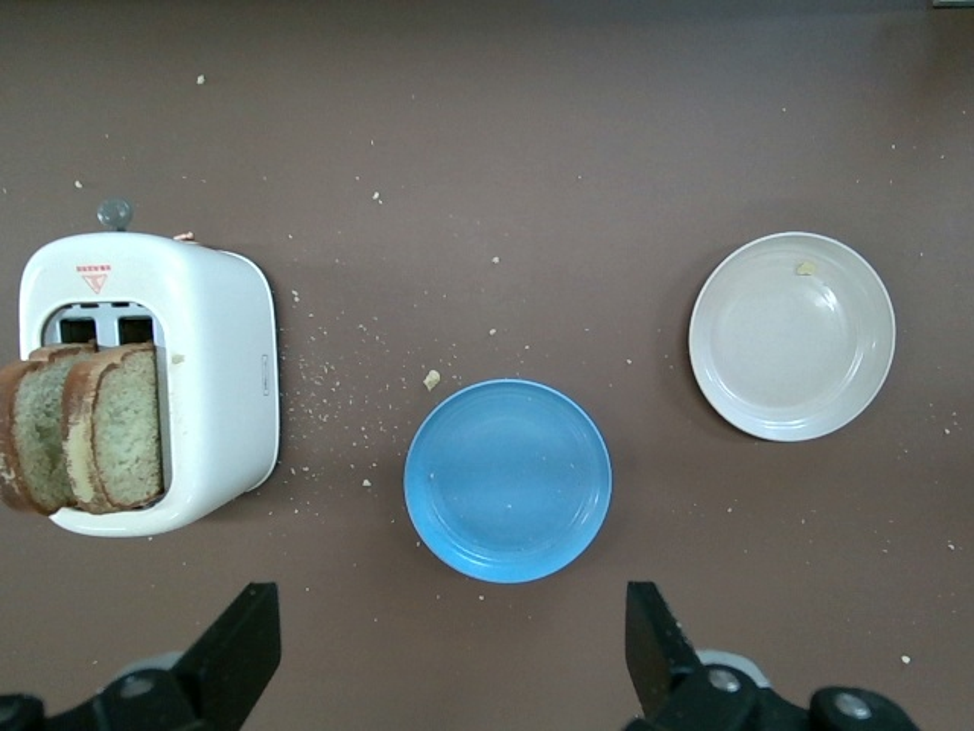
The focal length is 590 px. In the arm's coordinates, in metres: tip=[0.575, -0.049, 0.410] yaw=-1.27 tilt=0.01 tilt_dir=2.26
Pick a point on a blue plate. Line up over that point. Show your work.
Blue plate: at (509, 471)
Spot straight below the gripper: (485, 398)
Error right in the picture ≈ 0.022 m
Error up in the picture ≈ -0.074 m
Picture right, in the arm's axes = (cos(yaw), sin(yaw)) = (cos(-1.27), sin(-1.27)) = (0.296, -0.955)
Picture up, in the arm's axes = (-sin(yaw), cos(yaw)) = (0.955, 0.296)
Move = error right · picture right + error up · picture up = 0.022 · (0.296, -0.955) + (-0.074) · (0.955, 0.296) = (-0.064, -0.043) m
Target = tip + move = (0.575, -0.049) + (-0.064, -0.043) = (0.511, -0.092) m
Distance to move = √((-0.064)² + (-0.043)²) = 0.077 m
Lined up to begin with (within 0.02 m)? 0.077 ≥ 0.02, so no
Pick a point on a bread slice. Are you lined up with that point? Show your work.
Bread slice: at (113, 445)
Spot straight below the gripper: (485, 398)
Error right in the picture ≈ -0.234 m
Error up in the picture ≈ -0.001 m
Picture right, in the arm's axes = (cos(yaw), sin(yaw)) = (cos(-1.27), sin(-1.27)) = (0.296, -0.955)
Picture up, in the arm's axes = (-sin(yaw), cos(yaw)) = (0.955, 0.296)
Move = error right · picture right + error up · picture up = -0.234 · (0.296, -0.955) + (-0.001) · (0.955, 0.296) = (-0.070, 0.223) m
Target = tip + move = (0.575, -0.049) + (-0.070, 0.223) = (0.505, 0.174) m
Distance to move = √((-0.070)² + 0.223²) = 0.234 m
Lined up (within 0.02 m)? 0.234 ≥ 0.02, so no
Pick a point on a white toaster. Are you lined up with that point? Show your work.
White toaster: at (113, 288)
Spot straight below the gripper: (485, 398)
Error right in the picture ≈ -0.258 m
Error up in the picture ≈ 0.101 m
Picture right, in the arm's axes = (cos(yaw), sin(yaw)) = (cos(-1.27), sin(-1.27)) = (0.296, -0.955)
Picture up, in the arm's axes = (-sin(yaw), cos(yaw)) = (0.955, 0.296)
Move = error right · picture right + error up · picture up = -0.258 · (0.296, -0.955) + 0.101 · (0.955, 0.296) = (0.020, 0.276) m
Target = tip + move = (0.575, -0.049) + (0.020, 0.276) = (0.595, 0.227) m
Distance to move = √(0.020² + 0.276²) = 0.277 m
Lined up (within 0.02 m)? 0.277 ≥ 0.02, so no
